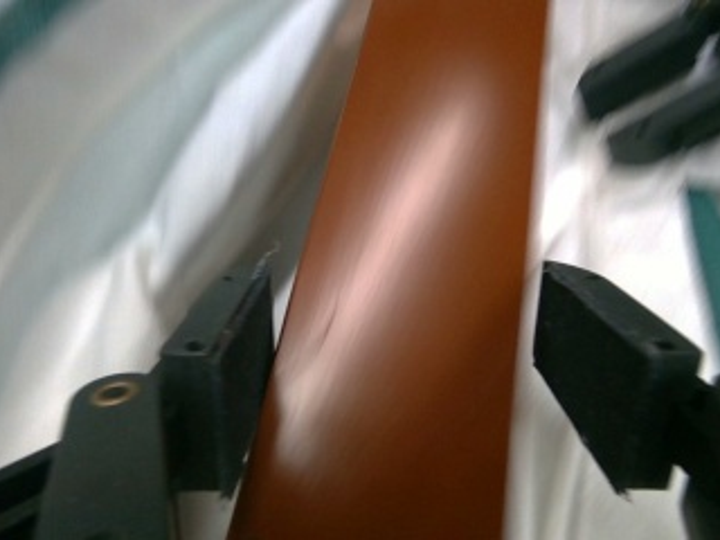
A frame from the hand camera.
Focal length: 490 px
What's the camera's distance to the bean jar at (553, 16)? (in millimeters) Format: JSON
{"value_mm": null}
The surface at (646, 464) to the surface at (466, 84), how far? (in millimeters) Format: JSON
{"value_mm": 71}
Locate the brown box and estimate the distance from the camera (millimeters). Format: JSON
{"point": [419, 280], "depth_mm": 83}
